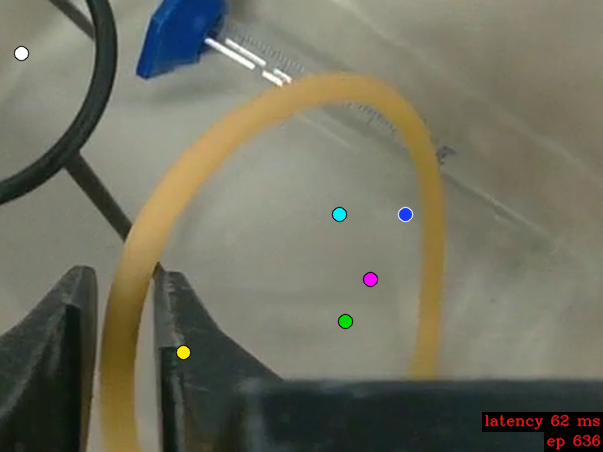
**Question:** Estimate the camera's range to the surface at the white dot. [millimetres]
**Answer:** 307

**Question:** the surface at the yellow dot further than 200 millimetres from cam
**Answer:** No

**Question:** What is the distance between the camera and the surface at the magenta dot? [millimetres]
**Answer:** 297

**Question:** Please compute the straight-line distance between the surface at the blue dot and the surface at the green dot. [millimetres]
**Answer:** 48

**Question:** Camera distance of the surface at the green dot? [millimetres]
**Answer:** 294

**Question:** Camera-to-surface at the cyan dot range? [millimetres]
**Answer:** 302

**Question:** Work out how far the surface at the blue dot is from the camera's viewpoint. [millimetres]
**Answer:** 303

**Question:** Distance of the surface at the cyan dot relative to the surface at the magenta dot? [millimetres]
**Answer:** 28

